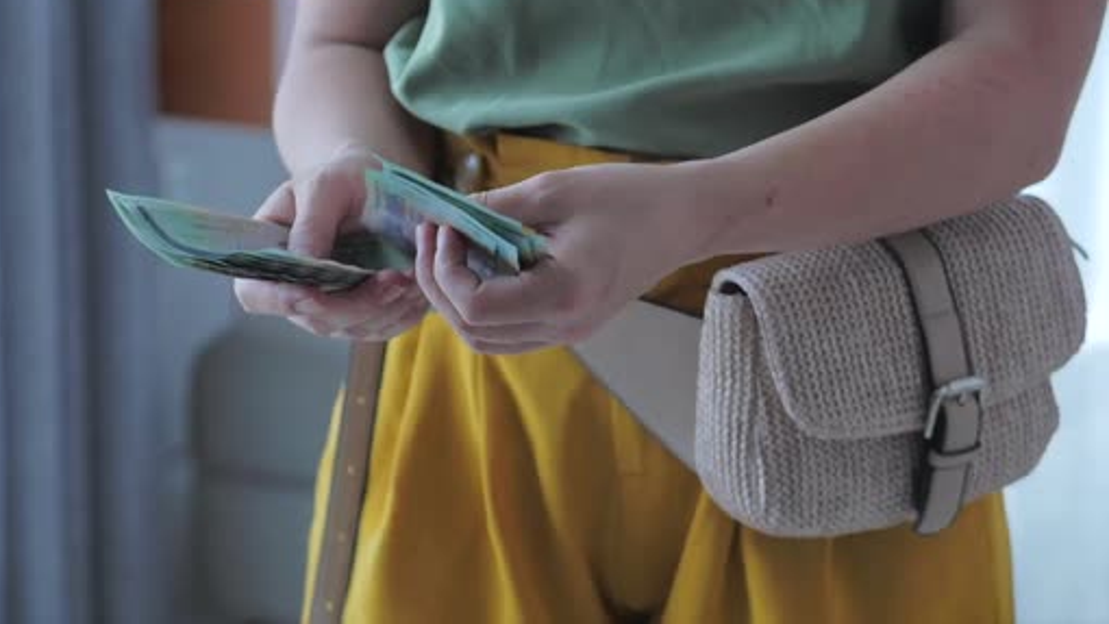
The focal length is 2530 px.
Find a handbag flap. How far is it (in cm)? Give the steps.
Pixel: (879, 335)
Edges: (762, 353), (1079, 283)
Apparent size = √((1079 - 762)² + (353 - 283)²) = 325 px
True size ≈ 15.3 cm
Distance = focal length · true size / apparent size = 2530 · 15.3 / 325 = 119.1 cm
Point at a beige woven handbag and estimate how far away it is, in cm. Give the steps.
Pixel: (886, 375)
Edges: (699, 466), (1077, 279)
Apparent size = √((1077 - 699)² + (466 - 279)²) = 422 px
True size ≈ 19.9 cm
Distance = focal length · true size / apparent size = 2530 · 19.9 / 422 = 119.3 cm
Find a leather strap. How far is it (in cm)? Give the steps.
Pixel: (944, 385)
Edges: (920, 231), (951, 522)
Apparent size = √((951 - 920)² + (522 - 231)²) = 293 px
True size ≈ 13.8 cm
Distance = focal length · true size / apparent size = 2530 · 13.8 / 293 = 119.2 cm
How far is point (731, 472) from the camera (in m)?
1.182
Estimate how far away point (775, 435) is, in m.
1.188
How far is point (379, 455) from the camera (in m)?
1.317
